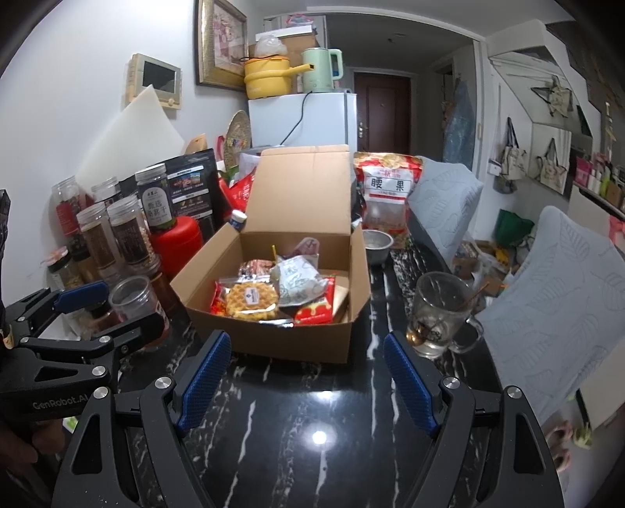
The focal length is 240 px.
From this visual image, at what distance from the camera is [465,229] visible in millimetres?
597

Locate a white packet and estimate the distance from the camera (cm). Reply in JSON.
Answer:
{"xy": [299, 281], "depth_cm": 35.6}

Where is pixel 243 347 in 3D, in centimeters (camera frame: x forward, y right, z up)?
(33.4, -9.5, -12.0)

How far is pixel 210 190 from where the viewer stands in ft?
1.57

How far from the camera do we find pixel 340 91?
2.925 ft

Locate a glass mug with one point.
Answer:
(441,312)

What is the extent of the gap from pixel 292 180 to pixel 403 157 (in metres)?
0.28

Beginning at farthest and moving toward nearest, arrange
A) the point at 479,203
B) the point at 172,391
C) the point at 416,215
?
the point at 479,203, the point at 416,215, the point at 172,391

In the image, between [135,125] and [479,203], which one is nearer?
[135,125]

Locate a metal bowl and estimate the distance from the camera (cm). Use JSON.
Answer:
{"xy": [377, 240], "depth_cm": 55.8}

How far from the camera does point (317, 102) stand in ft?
2.97

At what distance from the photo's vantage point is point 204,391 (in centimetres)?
8.3

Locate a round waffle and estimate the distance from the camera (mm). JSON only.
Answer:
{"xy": [252, 299], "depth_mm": 356}

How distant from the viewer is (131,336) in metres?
0.10

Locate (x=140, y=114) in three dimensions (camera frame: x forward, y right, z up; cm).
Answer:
(40.7, -42.2, 38.4)

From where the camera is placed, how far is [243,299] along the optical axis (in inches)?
14.03

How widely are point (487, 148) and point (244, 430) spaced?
7.153 feet

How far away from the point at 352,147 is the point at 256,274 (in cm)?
87.3

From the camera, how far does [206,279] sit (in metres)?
0.37

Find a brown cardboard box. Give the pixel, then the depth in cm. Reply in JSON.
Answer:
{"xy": [273, 344], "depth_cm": 31.3}

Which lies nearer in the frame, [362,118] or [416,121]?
[416,121]

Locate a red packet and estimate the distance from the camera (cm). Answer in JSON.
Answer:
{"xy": [315, 310], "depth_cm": 34.3}

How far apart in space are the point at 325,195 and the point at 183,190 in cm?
30.7
